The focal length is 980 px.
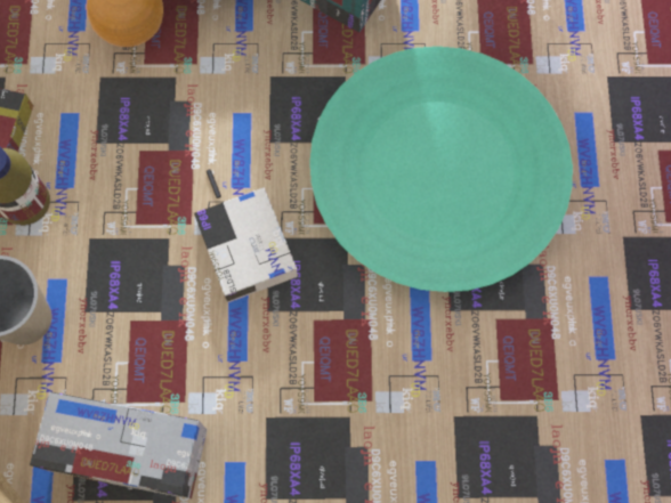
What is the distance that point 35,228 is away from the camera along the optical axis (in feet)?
3.204

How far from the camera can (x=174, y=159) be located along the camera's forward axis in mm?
1001

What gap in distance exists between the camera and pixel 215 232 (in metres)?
0.948

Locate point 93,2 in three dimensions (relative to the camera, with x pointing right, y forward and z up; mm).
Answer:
(-242, 982, 248)

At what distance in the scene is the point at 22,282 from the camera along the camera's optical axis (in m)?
0.921

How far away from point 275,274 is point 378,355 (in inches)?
4.95

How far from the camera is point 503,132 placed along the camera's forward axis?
1011 mm

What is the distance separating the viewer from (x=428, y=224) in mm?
981

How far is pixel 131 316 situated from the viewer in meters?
0.953

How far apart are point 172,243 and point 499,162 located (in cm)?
33.9

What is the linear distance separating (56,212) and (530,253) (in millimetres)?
470

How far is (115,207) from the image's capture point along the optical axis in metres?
0.985

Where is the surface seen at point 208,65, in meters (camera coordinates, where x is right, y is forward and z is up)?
(-0.133, 1.032, 0.195)

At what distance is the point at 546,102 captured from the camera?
1005mm

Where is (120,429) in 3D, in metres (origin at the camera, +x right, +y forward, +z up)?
(-0.186, 0.851, -0.154)
